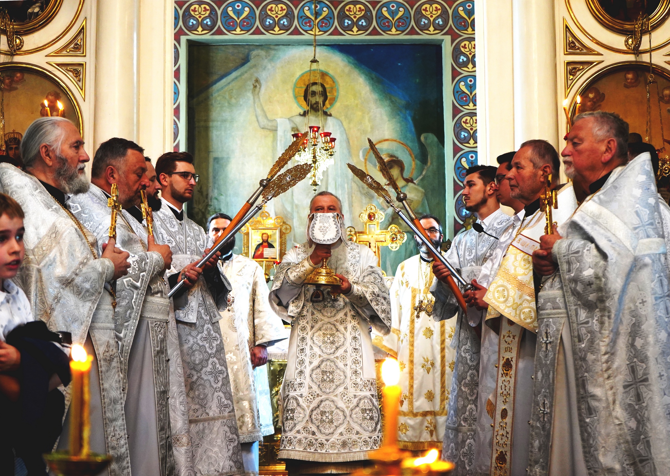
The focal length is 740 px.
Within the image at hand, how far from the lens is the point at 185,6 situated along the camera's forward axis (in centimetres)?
970

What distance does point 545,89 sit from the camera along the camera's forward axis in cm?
801

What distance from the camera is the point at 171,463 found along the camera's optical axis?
174 inches

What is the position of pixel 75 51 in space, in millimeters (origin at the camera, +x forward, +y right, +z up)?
(8250, -2882, 2069)

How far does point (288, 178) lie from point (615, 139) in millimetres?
2361

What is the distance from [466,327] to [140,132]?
4903 millimetres

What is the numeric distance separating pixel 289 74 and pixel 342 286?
5.34 meters

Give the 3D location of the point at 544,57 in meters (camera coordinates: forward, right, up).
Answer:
(8.05, 2.27, 1.96)

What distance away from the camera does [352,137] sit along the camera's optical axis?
10.0m

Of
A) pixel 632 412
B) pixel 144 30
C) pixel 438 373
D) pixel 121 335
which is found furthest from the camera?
pixel 144 30

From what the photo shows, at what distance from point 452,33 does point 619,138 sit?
6261 millimetres

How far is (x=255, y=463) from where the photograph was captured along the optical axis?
23.1ft

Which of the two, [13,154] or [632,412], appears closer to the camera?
[632,412]

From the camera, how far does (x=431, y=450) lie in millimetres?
1678

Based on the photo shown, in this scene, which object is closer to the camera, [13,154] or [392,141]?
[13,154]

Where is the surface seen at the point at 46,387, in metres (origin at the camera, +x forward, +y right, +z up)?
(2.82, -1.10, -0.57)

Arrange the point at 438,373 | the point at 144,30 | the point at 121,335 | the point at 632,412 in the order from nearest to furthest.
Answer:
the point at 632,412, the point at 121,335, the point at 438,373, the point at 144,30

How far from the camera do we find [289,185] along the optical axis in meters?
5.21

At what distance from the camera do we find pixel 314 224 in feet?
18.0

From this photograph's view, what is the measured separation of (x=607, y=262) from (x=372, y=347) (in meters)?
2.64

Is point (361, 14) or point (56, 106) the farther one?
point (361, 14)

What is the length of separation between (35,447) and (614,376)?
8.34 feet

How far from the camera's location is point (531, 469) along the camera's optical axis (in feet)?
12.2
